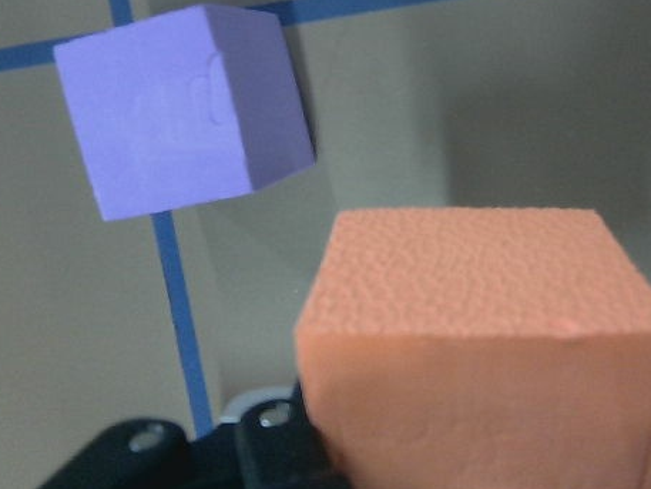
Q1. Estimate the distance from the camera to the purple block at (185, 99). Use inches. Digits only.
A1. 8.4

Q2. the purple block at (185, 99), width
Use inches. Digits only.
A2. 3.1

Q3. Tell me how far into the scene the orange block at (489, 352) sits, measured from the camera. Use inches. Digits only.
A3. 3.8

